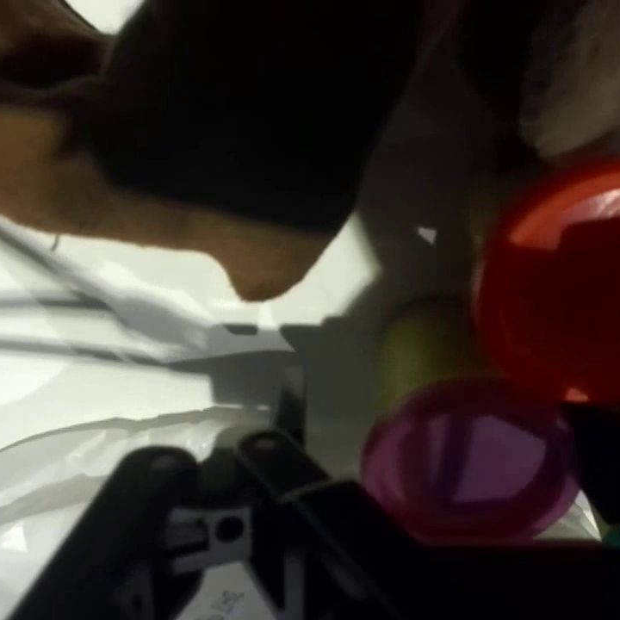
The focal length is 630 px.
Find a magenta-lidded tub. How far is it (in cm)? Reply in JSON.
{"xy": [471, 464], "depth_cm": 13.4}
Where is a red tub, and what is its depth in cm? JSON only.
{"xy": [609, 285], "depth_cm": 11.5}
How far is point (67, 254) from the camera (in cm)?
18.3
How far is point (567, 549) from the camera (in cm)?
9.5
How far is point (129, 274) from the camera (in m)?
0.185
